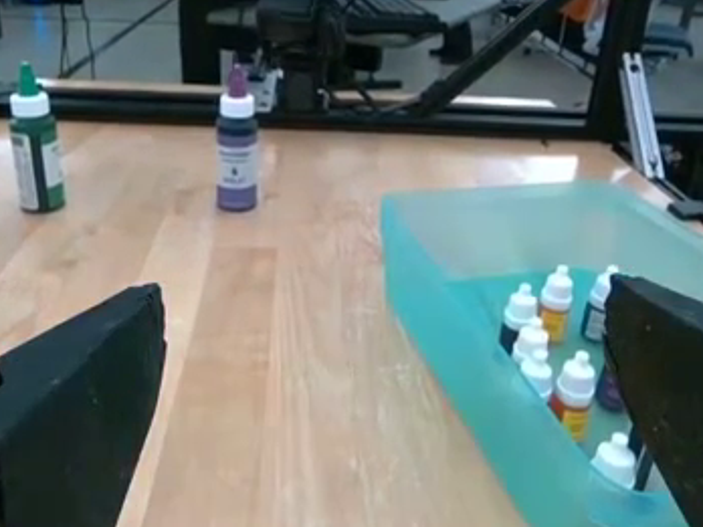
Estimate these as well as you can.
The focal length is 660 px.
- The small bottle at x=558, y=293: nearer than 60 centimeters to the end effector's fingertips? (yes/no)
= yes
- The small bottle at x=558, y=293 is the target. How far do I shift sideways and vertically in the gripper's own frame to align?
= 13.3 centimeters right and 14.2 centimeters down
